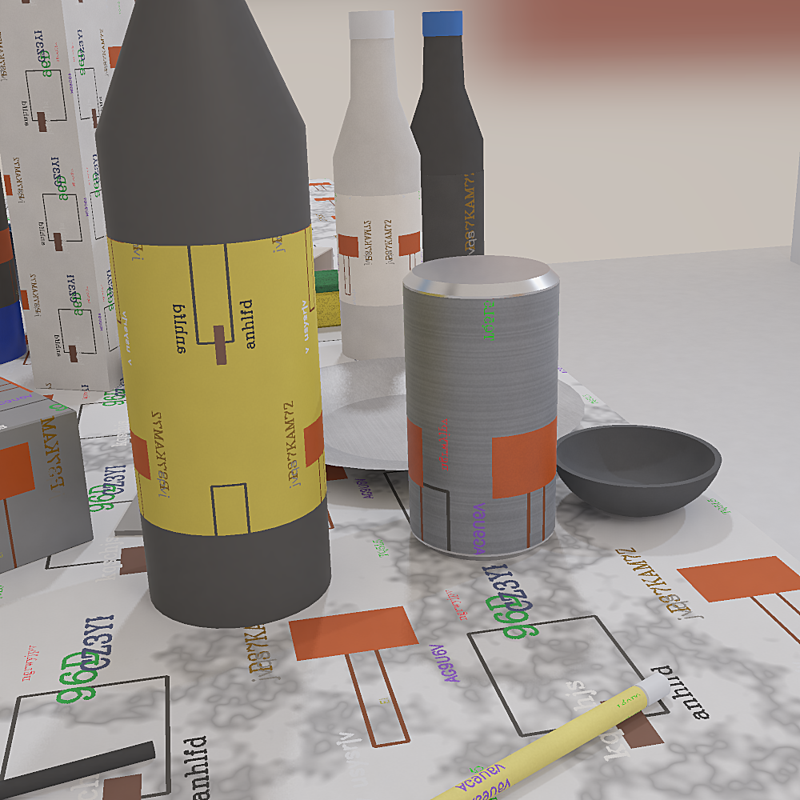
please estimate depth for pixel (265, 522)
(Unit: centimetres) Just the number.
40.6
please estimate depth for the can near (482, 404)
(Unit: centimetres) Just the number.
43.6
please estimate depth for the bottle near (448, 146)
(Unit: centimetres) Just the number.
79.6
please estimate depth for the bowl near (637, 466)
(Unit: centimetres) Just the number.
53.8
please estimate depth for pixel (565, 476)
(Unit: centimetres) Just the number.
49.5
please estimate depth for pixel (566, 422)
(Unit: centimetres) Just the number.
57.9
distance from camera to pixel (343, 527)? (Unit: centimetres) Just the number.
49.9
